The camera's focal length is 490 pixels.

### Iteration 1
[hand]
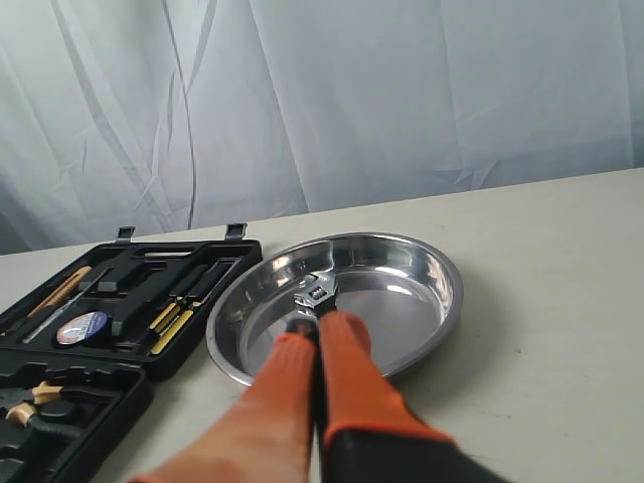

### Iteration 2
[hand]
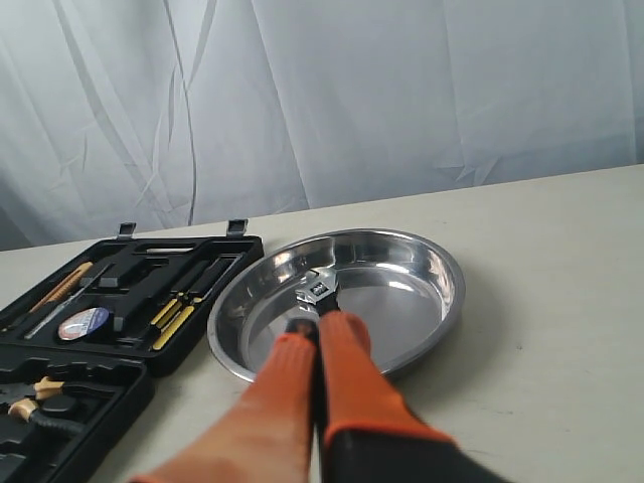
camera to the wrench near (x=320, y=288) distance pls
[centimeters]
about 53.3 cm
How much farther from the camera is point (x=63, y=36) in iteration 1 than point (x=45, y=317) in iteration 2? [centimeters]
15.9 cm
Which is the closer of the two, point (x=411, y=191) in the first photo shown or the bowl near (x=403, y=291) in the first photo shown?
the bowl near (x=403, y=291) in the first photo shown
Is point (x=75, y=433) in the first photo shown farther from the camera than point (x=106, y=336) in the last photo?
no
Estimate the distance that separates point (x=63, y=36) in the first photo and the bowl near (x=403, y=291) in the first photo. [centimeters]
about 62.6 cm
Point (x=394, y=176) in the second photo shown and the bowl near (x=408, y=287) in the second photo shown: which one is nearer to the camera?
the bowl near (x=408, y=287) in the second photo shown
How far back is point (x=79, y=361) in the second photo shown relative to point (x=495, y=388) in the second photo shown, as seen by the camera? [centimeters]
about 9.7 cm
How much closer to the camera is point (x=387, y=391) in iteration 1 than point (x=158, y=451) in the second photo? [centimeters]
31.2 cm
